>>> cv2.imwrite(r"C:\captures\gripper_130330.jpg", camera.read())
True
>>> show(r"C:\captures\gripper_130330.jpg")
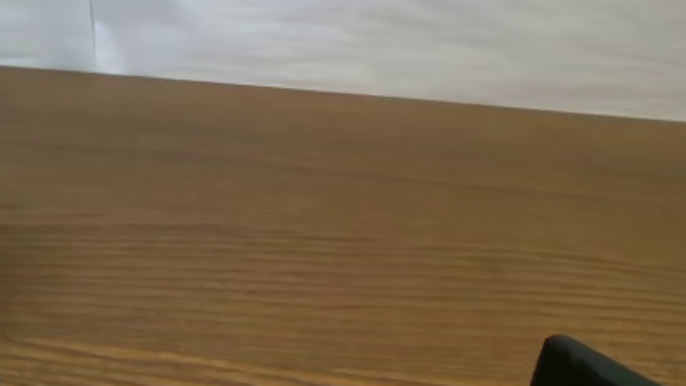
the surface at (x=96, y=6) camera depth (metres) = 0.57
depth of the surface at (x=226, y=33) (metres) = 0.60
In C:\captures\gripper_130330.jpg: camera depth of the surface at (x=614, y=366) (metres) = 0.09
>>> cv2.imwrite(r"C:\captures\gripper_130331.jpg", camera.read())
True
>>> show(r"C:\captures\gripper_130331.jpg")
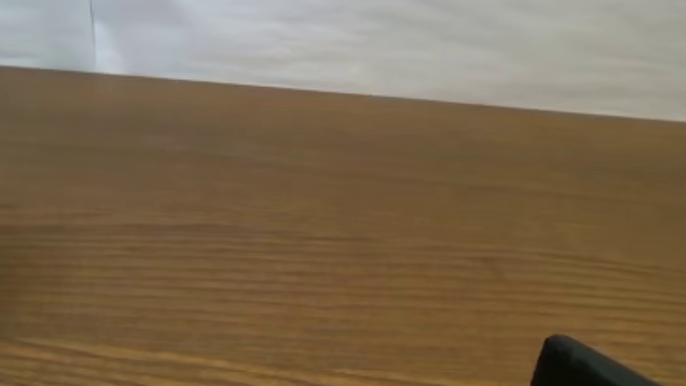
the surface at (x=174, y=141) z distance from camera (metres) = 0.50
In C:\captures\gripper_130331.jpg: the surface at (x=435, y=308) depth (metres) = 0.37
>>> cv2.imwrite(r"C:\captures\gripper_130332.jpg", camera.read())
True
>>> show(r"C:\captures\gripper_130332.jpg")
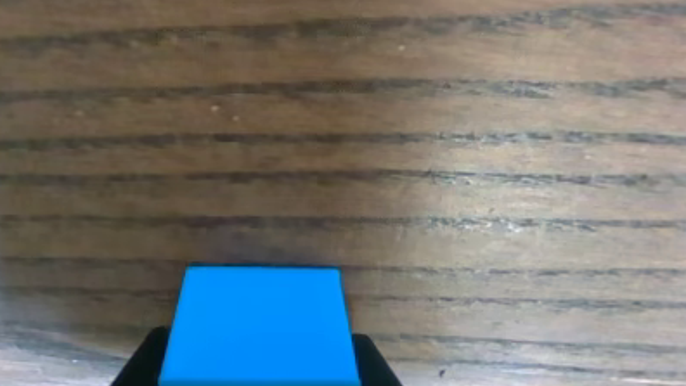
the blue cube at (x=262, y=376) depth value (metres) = 0.07
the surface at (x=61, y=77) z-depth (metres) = 0.08
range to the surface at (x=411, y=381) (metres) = 0.11
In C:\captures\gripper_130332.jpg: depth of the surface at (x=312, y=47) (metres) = 0.08
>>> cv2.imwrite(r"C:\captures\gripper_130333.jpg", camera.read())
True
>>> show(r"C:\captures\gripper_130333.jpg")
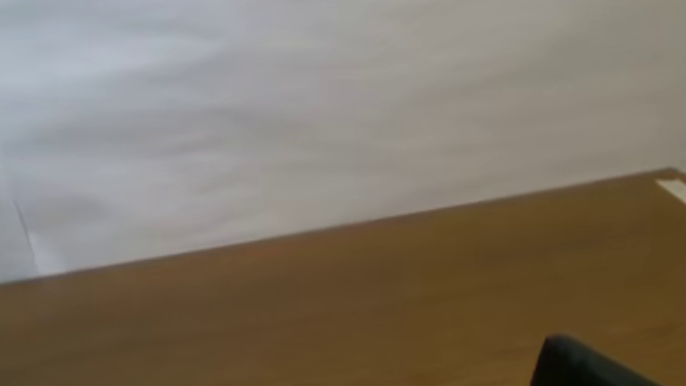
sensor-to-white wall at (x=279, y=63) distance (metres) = 0.61
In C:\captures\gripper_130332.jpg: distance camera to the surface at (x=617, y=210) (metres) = 0.10
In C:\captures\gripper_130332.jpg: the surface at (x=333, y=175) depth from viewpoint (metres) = 0.09
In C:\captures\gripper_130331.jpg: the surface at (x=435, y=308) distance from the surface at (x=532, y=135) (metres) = 0.30
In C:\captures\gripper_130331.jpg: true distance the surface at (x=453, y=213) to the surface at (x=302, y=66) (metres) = 0.26
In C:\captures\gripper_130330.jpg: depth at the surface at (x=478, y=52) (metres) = 0.62
